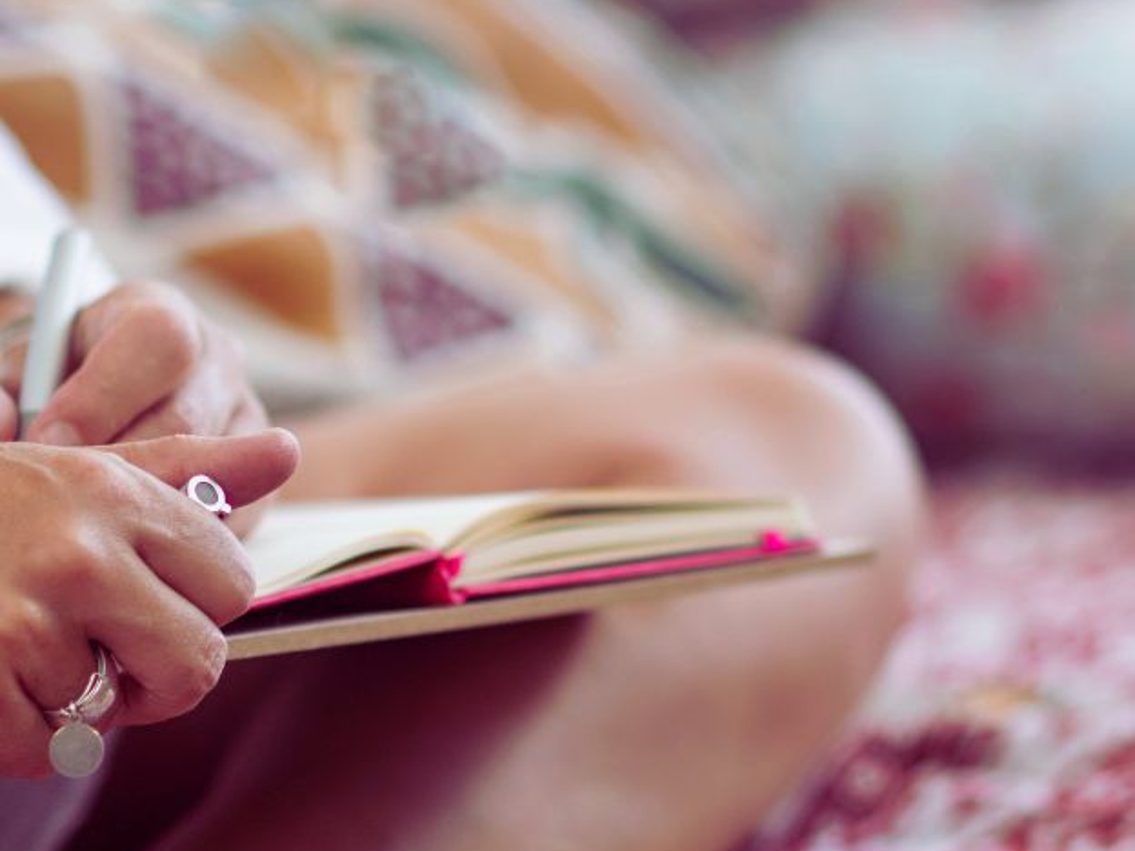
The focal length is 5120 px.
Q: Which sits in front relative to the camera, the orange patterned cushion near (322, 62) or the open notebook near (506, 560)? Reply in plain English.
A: In the comparison between the orange patterned cushion near (322, 62) and the open notebook near (506, 560), the closer to the camera is the open notebook.
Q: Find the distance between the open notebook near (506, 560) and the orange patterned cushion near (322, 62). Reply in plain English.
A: The actual distance between the open notebook near (506, 560) and the orange patterned cushion near (322, 62) is close to 0.88 metres.
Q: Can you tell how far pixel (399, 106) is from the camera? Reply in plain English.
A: Pixel (399, 106) appears at a camera distance of 2.43 metres.
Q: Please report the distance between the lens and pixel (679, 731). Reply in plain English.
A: From the lens, pixel (679, 731) is about 1.76 metres away.
